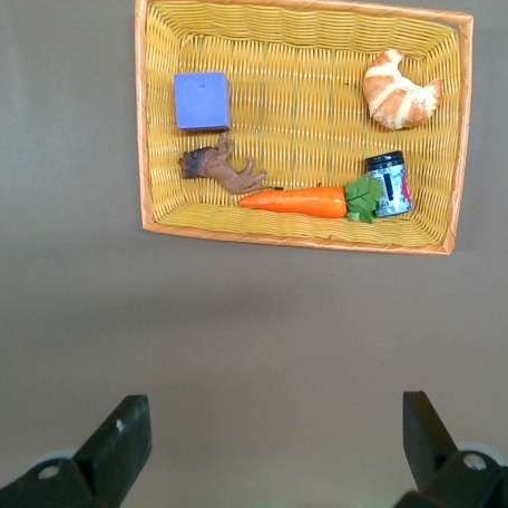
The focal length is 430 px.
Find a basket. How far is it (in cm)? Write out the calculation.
Pixel: (295, 56)
Opposite edges: (137, 109), (467, 134)
Size in pixels = √((467 - 137)² + (134 - 109)²) = 331 px
Physical size ≈ 39.6 cm
Depth = focal length × physical size / size in pixels = 430 × 39.6 / 331 = 51.4 cm
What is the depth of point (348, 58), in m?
0.561
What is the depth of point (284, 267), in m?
0.604
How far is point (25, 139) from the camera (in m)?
0.579
